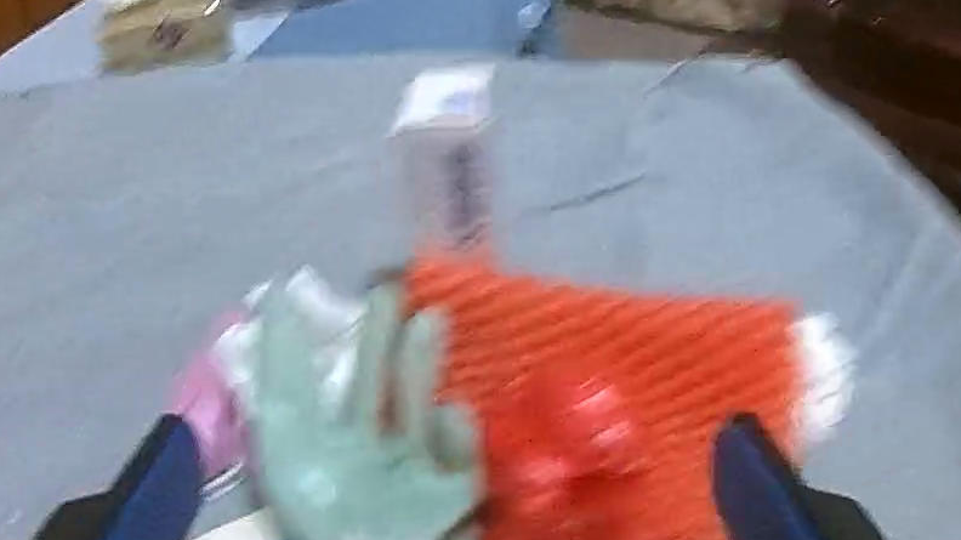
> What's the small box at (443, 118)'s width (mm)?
30 millimeters
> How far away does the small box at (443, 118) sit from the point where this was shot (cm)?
25.6 centimeters
